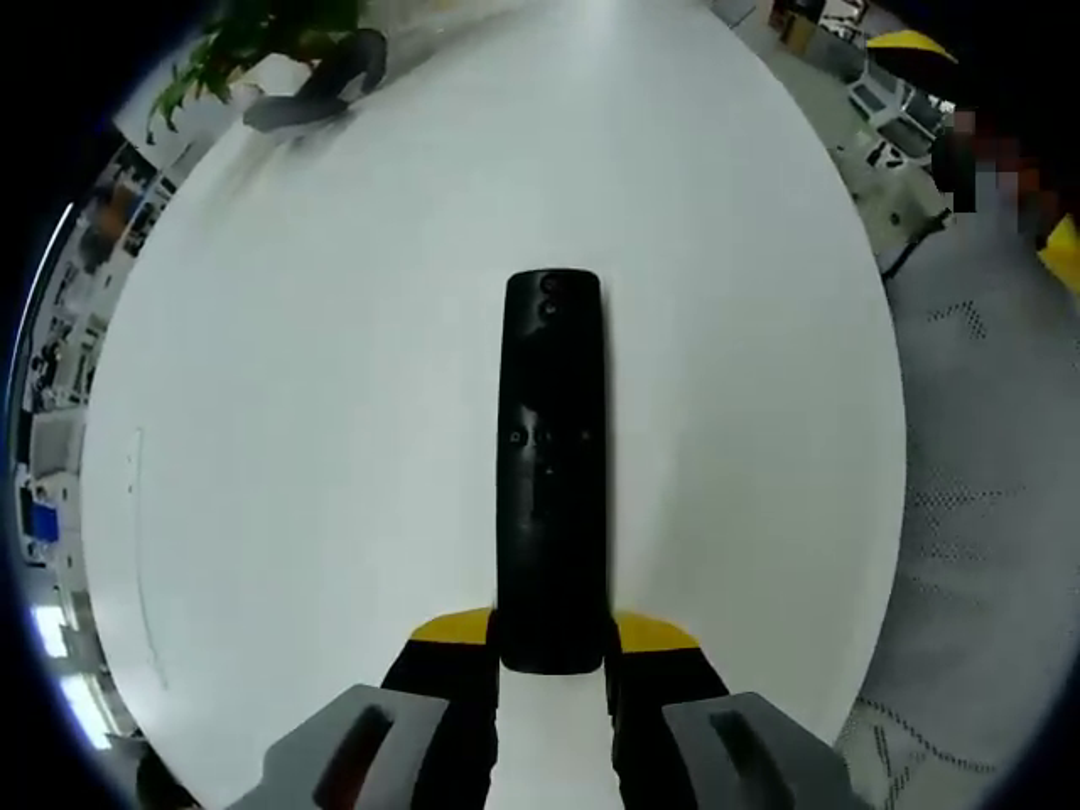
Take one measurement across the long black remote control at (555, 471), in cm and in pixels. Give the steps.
True span ≈ 3.5 cm
Opposite edges: (498, 471), (604, 471)
Apparent span = 604 − 498 = 106 px
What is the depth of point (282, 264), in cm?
16.3
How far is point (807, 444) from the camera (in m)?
0.131
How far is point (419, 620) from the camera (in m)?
0.128
